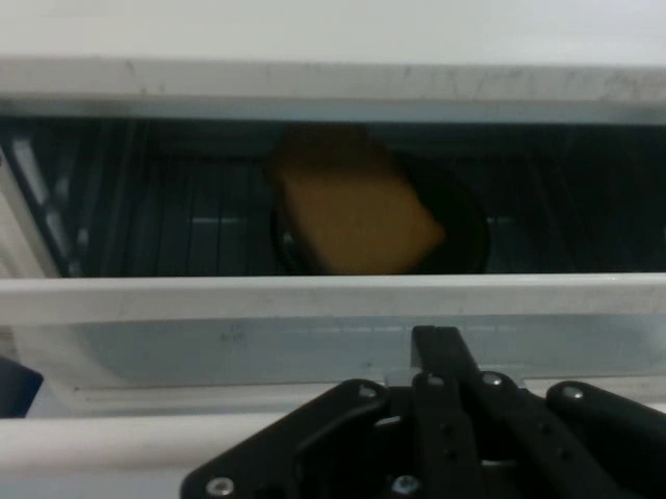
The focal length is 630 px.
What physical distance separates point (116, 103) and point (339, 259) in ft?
0.681

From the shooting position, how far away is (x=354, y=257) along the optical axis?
41.8cm

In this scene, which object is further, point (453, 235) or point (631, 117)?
point (453, 235)

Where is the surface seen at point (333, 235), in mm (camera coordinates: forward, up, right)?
(425, 9, 0)

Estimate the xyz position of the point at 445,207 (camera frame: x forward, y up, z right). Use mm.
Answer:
(479, 32, 85)

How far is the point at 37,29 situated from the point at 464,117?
0.535 ft

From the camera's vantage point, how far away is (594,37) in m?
0.246

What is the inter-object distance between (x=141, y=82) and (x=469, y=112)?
0.414 ft

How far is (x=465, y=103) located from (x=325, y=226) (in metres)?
0.194

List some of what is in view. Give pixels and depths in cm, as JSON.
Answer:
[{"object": "dark round dish", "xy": [464, 237], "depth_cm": 46.1}]

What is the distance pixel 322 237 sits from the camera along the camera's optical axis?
423 millimetres

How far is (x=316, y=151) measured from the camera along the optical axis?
463 millimetres

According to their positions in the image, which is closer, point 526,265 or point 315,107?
point 315,107

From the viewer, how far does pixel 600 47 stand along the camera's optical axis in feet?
0.797

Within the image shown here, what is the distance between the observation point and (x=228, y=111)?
0.801 ft

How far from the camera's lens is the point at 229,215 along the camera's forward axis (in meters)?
0.540

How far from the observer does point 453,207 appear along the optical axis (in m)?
0.477
